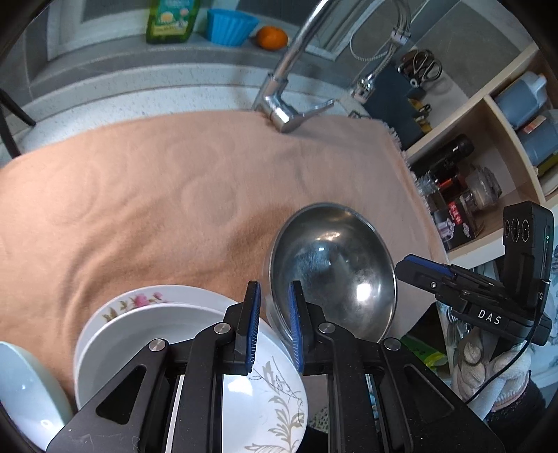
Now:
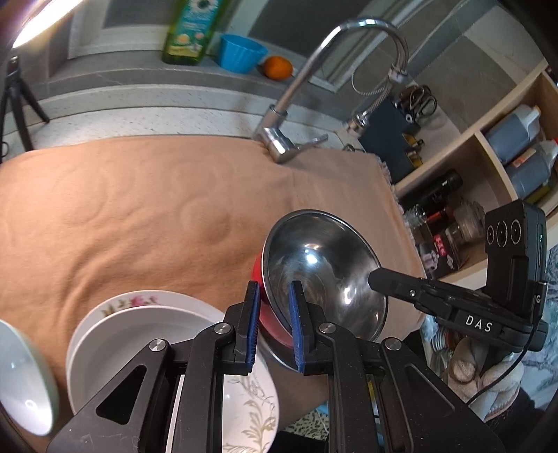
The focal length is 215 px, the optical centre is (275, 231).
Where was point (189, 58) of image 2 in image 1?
[175, 36]
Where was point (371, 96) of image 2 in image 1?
[372, 61]
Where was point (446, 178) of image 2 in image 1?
[456, 143]
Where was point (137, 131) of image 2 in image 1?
[127, 117]
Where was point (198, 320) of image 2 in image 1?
[207, 315]
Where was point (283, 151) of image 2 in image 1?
[286, 119]
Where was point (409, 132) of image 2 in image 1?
[415, 97]
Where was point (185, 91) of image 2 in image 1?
[175, 70]
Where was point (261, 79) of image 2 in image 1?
[255, 50]
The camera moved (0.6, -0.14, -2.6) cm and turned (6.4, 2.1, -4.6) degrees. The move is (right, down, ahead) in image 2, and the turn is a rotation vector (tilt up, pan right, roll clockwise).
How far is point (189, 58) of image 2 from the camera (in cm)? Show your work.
In image 1: (175, 36)
Lens distortion: too large to triangulate
Depth by eye ≈ 28.7 cm
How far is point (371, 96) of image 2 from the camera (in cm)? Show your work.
In image 1: (372, 61)
Lens distortion: too large to triangulate
Depth by eye ≈ 50.7 cm
